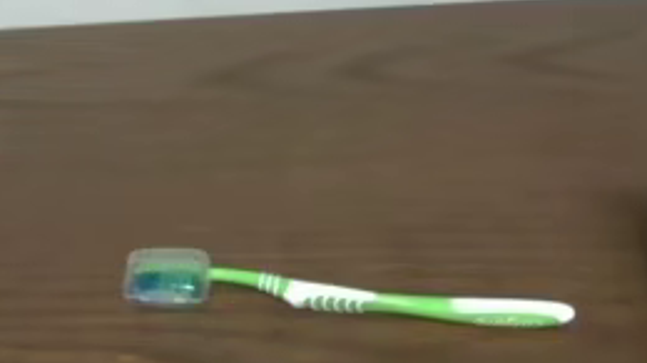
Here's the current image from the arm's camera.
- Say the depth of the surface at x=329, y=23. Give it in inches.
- 23.0in.
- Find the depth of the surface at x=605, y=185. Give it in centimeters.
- 41.5cm.
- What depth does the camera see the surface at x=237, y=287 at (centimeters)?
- 35.9cm.
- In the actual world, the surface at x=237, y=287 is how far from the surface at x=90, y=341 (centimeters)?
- 6.6cm.
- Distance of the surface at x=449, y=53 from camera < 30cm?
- No.
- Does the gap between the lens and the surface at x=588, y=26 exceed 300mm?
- Yes.
